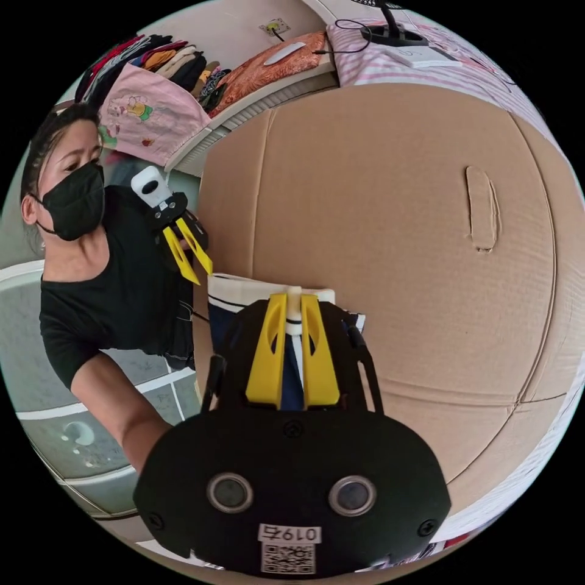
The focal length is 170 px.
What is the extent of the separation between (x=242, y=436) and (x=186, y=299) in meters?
0.597

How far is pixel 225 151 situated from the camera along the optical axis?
365 mm

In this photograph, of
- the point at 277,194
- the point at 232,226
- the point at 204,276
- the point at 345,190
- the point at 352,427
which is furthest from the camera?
the point at 204,276

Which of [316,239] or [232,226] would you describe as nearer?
[316,239]

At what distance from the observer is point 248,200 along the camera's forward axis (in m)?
0.323

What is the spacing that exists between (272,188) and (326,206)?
12.5 cm

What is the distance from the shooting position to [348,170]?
0.215m

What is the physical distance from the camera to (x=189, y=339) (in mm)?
541

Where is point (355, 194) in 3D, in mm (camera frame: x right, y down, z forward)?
(92, -150, 216)

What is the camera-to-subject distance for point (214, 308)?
31.5cm

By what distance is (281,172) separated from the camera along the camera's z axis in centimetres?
27.8

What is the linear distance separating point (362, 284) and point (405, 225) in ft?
0.333

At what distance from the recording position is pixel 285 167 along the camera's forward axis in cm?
27.2

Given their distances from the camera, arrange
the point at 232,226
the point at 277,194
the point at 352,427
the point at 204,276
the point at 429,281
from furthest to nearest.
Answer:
the point at 204,276 > the point at 232,226 > the point at 277,194 > the point at 429,281 > the point at 352,427

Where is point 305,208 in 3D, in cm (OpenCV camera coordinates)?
(2.1, -14.4, 26.0)

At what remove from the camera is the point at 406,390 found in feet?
0.642

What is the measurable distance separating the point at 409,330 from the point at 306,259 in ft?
0.608

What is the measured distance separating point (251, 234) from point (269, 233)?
4.7cm

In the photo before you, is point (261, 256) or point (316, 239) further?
point (261, 256)

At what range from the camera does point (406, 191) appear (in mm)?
179

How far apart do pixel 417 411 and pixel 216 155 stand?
0.771 meters

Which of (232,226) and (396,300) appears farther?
(232,226)

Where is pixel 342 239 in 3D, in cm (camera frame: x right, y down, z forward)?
(7.2, -8.2, 23.5)
